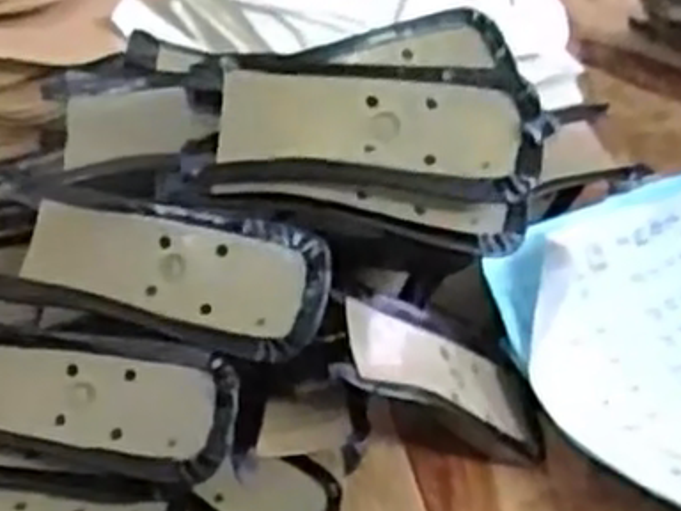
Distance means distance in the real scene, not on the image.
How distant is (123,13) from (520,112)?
20.3 centimetres

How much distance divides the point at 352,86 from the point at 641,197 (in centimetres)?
16.8

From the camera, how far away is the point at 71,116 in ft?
1.520

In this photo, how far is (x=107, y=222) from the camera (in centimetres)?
39.6

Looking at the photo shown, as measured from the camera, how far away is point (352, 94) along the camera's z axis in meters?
0.404

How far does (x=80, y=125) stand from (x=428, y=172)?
0.147 meters

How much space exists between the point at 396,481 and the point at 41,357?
0.475 feet

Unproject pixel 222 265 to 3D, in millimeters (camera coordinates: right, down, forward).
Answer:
(-39, 3, 387)

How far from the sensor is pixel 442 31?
448mm

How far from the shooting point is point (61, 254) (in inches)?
15.60

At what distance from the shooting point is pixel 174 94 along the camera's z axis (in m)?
0.454

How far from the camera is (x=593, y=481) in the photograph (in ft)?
1.521

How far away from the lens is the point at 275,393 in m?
0.392

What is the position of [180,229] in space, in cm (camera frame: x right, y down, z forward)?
(-5.4, -0.9, 39.3)

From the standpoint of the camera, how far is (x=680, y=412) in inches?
18.56

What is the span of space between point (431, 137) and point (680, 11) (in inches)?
9.37

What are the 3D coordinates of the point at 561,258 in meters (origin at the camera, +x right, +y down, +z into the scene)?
(0.081, 0.001, 0.452)
